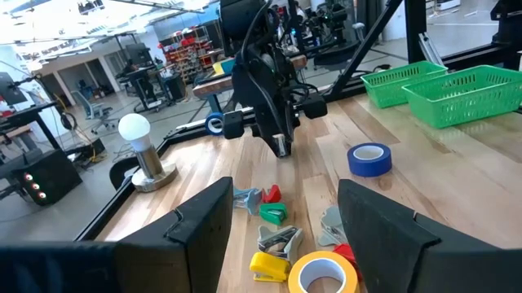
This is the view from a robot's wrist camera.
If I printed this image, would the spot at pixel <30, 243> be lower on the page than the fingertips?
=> yes
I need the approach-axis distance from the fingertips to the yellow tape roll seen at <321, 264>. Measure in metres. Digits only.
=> 0.108
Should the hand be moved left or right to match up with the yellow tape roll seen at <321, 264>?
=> right
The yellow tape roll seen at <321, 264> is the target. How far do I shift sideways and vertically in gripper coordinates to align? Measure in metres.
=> right: 0.048, then down: 0.140
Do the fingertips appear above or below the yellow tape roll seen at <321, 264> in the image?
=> above
